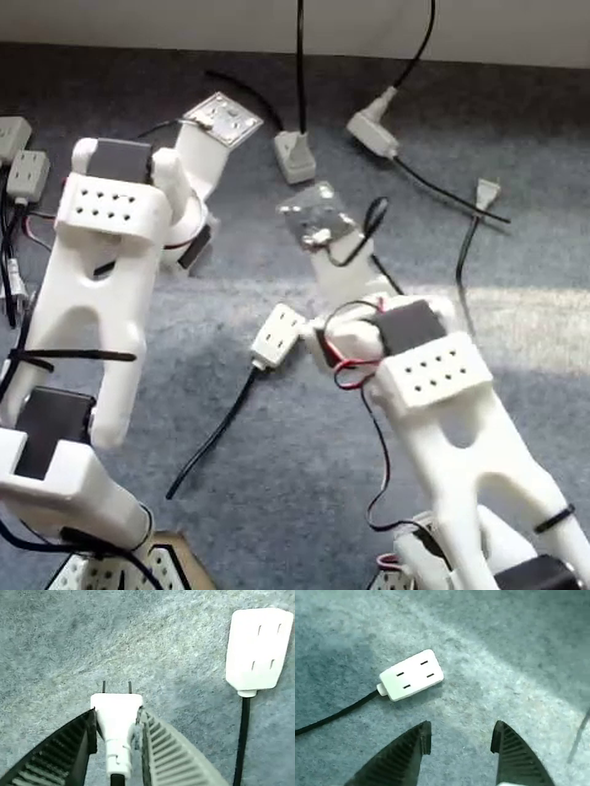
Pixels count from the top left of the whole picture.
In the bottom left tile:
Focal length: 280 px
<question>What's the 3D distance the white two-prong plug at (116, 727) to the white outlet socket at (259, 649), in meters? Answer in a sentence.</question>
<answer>The white two-prong plug at (116, 727) and the white outlet socket at (259, 649) sit about 0.106 m from each other.</answer>
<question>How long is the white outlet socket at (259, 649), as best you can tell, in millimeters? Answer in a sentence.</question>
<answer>Judging from the image, the white outlet socket at (259, 649) is about 51 mm long.</answer>
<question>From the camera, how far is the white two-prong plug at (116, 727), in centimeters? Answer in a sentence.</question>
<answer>From the viewpoint of this photo, the white two-prong plug at (116, 727) is 12.6 cm away.</answer>
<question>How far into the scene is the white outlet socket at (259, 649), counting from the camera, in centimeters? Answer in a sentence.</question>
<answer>The white outlet socket at (259, 649) sits 17.2 cm from the camera.</answer>
